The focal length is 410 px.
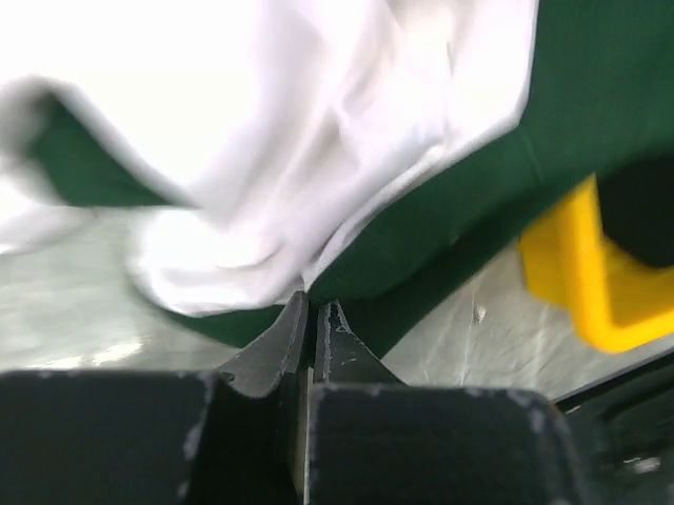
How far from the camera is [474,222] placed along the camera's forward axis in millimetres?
167

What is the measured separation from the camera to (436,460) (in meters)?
0.030

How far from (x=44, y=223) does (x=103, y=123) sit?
0.072 metres

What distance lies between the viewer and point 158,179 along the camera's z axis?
0.136 m

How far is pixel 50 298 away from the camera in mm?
189

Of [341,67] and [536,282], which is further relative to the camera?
[536,282]

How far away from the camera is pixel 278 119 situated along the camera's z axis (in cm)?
14.2

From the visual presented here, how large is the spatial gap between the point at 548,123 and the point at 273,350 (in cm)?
13.9

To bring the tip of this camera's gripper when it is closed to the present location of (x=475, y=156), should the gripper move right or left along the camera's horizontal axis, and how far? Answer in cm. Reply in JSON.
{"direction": "right", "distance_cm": 6.1}

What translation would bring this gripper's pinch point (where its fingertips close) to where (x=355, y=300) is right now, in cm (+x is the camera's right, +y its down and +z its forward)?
(1.3, 0.0, 0.8)

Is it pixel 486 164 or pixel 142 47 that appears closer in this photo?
pixel 142 47

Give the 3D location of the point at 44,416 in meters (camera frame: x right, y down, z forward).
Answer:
(-0.023, 0.013, 0.032)

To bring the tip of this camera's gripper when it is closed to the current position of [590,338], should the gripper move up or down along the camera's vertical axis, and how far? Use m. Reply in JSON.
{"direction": "down", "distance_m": 0.022}

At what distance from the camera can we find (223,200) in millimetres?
149

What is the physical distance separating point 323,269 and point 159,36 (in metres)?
0.095

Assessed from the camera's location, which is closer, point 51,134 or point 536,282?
point 51,134

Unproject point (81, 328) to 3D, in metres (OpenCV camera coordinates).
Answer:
(-0.121, 0.035, 0.194)

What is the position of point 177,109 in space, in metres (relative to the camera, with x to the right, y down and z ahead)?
(-0.052, -0.047, 0.133)

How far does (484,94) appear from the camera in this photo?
0.531 feet

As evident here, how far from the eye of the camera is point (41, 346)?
0.190m

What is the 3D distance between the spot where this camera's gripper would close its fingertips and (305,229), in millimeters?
29

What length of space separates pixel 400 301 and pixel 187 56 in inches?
4.66

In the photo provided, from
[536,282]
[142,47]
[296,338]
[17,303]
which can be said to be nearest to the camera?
[296,338]

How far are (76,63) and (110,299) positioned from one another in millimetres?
108

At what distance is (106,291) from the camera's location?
19.5 cm

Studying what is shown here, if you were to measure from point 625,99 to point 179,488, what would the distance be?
19.2cm

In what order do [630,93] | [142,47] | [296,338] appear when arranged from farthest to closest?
[630,93] > [142,47] > [296,338]
